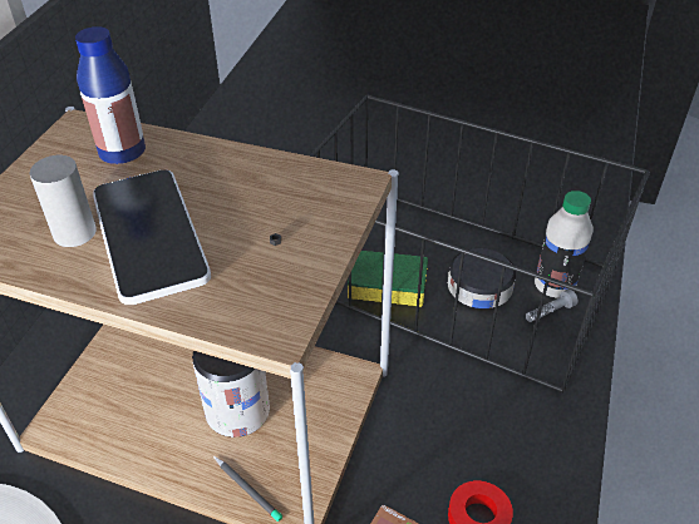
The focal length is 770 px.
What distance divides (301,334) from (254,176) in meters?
0.202

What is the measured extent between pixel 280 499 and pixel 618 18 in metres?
1.214

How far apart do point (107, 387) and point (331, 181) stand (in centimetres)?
39.9

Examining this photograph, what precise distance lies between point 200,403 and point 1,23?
1341mm

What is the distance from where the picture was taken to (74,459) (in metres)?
0.833

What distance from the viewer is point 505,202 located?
1.168 m

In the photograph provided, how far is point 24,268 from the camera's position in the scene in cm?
63.7

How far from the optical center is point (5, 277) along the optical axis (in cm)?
62.9

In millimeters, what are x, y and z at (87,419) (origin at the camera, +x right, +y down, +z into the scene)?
(-303, 182, 871)

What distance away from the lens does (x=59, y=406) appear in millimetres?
883

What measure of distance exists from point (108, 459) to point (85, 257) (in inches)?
11.55

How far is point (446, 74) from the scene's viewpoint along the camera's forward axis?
4.682 feet

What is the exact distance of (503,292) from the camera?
0.998 metres

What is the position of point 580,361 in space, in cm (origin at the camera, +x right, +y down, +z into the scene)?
(27.8, 12.1, 95.4)

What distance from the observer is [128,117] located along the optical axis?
0.715m

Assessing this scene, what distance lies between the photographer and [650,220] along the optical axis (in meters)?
2.308

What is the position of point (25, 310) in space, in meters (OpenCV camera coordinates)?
(-0.616, 0.092, 1.432)
